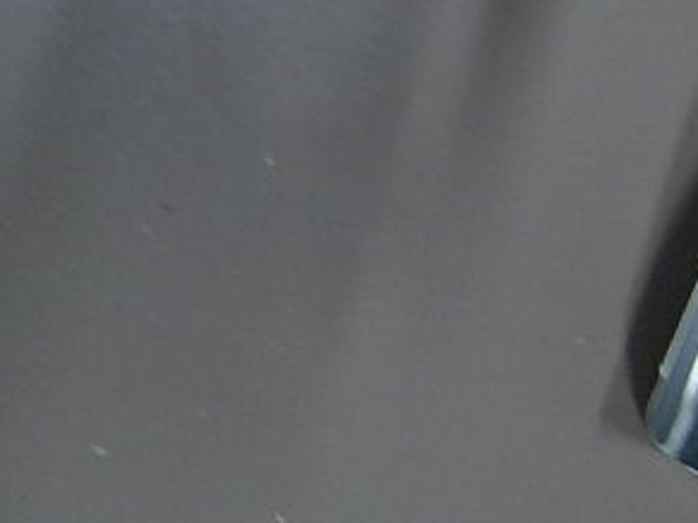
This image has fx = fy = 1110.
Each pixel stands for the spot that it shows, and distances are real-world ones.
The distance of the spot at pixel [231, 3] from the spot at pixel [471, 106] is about 8 cm.
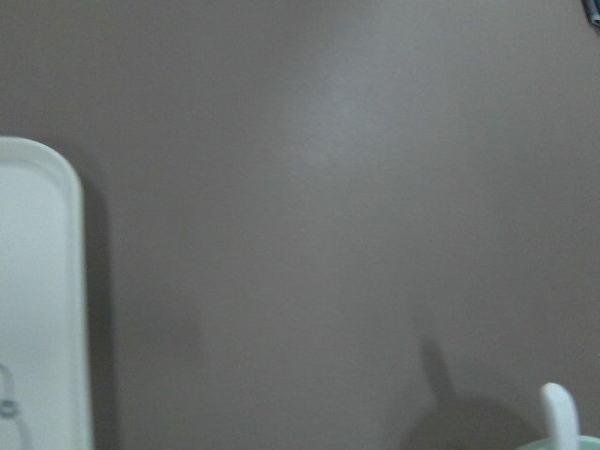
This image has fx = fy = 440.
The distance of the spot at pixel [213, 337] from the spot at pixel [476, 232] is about 22 cm.
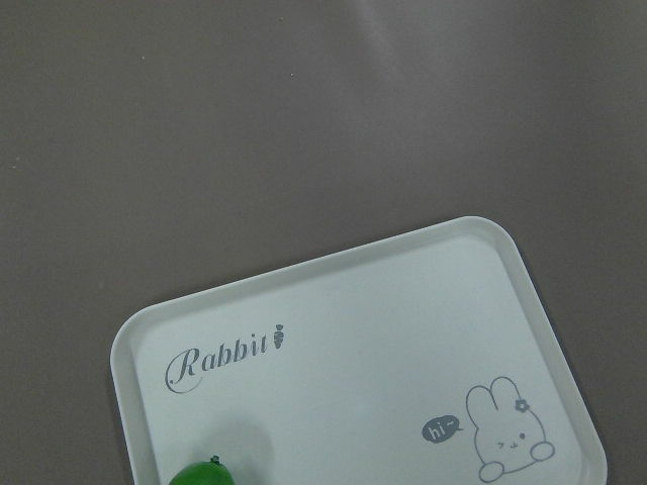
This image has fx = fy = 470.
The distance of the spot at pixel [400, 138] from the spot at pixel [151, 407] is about 28 cm.
